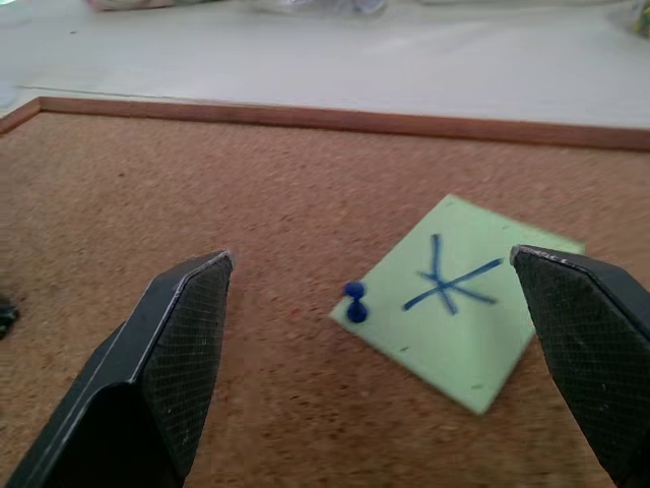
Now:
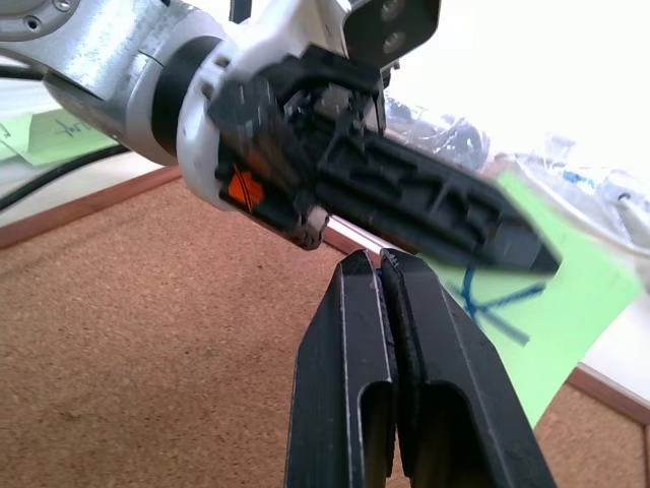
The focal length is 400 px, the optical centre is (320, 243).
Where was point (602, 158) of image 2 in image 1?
out of view
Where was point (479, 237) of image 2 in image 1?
out of view
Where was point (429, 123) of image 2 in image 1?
out of view
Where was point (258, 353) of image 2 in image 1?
[122, 263]
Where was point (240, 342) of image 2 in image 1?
[96, 260]
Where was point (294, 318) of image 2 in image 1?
[168, 210]
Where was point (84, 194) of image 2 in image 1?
out of view
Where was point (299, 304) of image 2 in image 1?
[174, 193]
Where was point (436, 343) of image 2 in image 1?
on the gripper
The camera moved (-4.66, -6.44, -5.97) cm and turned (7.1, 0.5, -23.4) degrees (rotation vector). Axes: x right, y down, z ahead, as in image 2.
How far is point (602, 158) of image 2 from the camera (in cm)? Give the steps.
Same point in image 1: out of view, so can't triangulate
Estimated depth ≈ 40.6 cm
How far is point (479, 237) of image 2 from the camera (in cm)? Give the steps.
Same point in image 1: out of view, so can't triangulate
Estimated depth ≈ 11.7 cm
